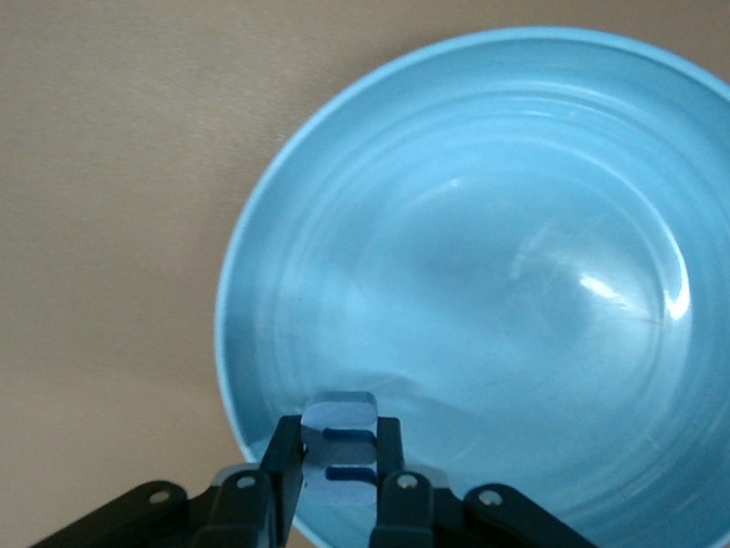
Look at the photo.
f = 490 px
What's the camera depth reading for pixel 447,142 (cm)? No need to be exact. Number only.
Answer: 16
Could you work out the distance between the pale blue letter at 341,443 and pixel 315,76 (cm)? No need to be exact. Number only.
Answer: 12
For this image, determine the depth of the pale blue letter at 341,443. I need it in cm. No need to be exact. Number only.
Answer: 15
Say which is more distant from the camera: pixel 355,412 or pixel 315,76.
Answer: pixel 315,76
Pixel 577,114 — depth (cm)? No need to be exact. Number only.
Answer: 16
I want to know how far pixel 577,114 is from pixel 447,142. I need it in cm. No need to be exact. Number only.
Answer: 4
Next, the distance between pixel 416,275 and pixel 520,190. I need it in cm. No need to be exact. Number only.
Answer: 5
